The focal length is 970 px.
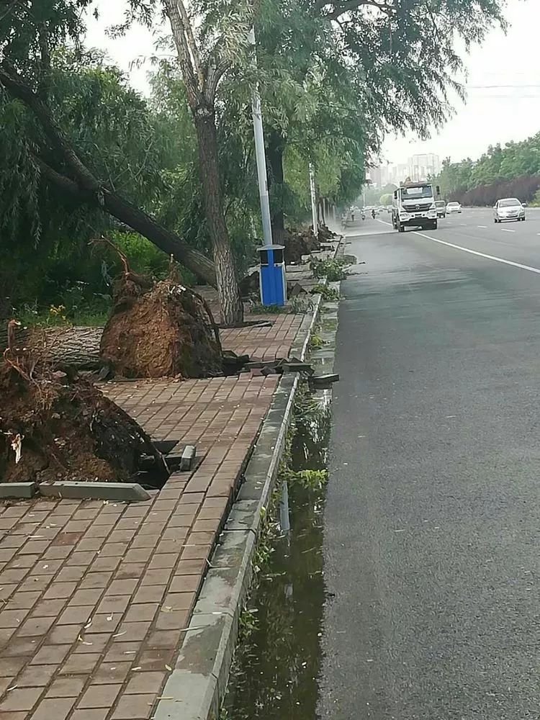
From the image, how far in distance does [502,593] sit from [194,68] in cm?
1246

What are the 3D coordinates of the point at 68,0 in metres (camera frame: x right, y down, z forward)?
(-3.31, -5.89, 15.93)

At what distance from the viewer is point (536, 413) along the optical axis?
853 centimetres

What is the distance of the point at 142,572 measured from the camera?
16.0ft

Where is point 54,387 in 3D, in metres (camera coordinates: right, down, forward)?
(-1.56, 0.20, 7.03)

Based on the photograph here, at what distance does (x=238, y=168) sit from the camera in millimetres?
21703

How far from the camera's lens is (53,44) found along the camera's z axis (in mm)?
16391

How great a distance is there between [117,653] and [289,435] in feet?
15.5

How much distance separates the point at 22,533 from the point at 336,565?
1.84 m

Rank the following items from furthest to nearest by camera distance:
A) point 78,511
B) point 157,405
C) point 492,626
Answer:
point 157,405
point 78,511
point 492,626

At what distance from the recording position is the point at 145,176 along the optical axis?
18516 mm

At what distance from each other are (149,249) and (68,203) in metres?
6.06

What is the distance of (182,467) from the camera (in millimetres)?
6832

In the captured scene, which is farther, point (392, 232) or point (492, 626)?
point (392, 232)

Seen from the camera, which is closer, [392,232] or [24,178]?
[24,178]

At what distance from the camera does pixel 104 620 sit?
170 inches

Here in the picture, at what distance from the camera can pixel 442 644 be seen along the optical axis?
4.20 m

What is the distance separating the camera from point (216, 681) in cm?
373

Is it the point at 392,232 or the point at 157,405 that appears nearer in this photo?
the point at 157,405

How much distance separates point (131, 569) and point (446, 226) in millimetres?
58056

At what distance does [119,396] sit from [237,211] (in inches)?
500

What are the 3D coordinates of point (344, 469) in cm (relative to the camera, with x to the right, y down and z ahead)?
(56, 83, 733)

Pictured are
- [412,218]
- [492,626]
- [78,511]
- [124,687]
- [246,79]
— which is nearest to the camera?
[124,687]
